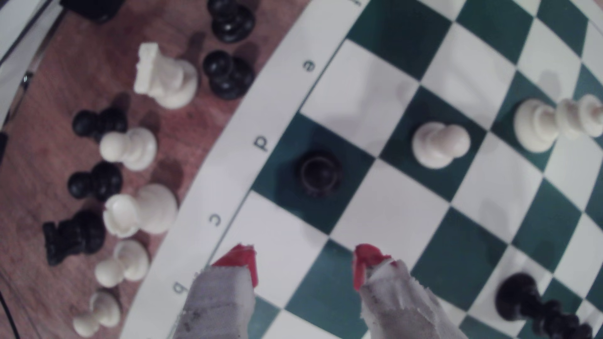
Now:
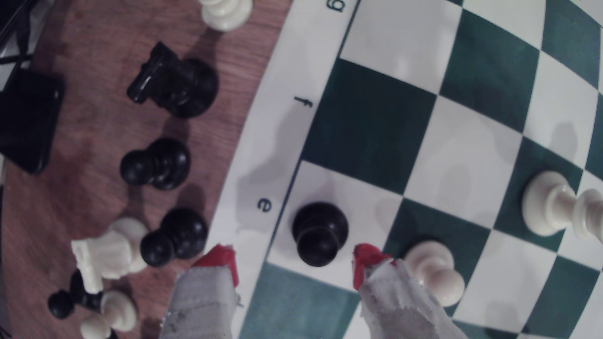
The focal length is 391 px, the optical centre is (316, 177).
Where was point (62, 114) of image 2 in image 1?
out of view
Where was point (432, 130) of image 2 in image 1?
[448, 45]
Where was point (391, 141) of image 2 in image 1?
[417, 44]
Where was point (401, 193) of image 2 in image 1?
[420, 83]
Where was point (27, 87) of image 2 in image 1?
out of view
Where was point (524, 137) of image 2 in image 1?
[518, 72]
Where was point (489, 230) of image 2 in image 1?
[486, 134]
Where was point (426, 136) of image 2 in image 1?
[444, 48]
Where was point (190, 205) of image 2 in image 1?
[244, 61]
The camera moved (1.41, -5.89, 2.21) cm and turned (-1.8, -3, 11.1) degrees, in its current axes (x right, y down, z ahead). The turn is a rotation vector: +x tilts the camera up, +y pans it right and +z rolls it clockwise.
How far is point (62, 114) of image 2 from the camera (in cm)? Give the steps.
Same point in image 1: out of view, so can't triangulate
Depth ≈ 13.4 cm
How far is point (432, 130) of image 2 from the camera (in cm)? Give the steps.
Same point in image 1: (448, 45)
Lens distortion: too large to triangulate
Depth ≈ 12.8 cm
